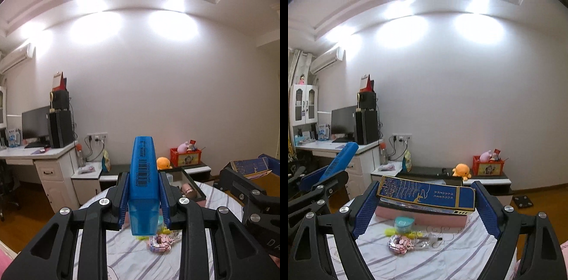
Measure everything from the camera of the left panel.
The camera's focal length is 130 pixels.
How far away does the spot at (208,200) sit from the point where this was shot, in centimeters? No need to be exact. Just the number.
39

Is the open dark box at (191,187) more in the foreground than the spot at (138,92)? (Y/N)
Y

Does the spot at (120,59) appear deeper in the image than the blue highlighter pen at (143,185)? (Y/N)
Y

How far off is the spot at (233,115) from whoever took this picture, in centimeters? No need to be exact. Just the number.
157

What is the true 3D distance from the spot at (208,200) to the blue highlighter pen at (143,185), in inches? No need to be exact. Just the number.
16

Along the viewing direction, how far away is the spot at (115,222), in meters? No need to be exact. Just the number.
0.06

